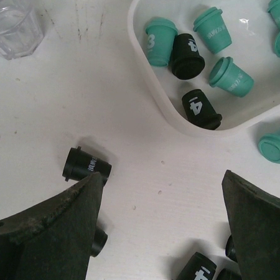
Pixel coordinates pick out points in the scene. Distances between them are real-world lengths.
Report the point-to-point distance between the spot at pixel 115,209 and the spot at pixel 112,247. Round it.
Straight line: 0.04 m.
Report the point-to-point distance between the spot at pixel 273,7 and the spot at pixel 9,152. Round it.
Straight line: 0.34 m.
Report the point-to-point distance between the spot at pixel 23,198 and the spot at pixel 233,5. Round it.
Straight line: 0.33 m.
